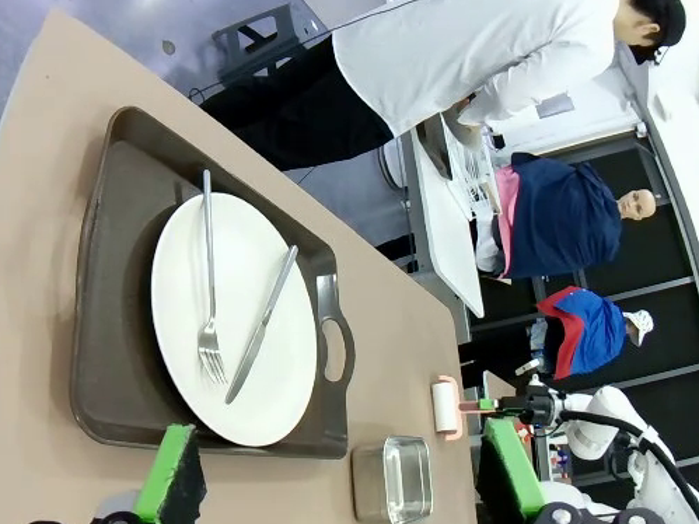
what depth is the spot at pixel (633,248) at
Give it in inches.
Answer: 171.8 inches
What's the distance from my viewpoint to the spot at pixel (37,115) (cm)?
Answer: 34.1 centimetres
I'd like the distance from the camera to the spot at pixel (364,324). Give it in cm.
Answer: 80.5 centimetres
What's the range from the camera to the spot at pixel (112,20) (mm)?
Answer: 1565 millimetres
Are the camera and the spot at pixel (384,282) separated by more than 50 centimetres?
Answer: yes
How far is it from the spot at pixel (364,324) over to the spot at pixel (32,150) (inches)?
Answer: 22.6 inches
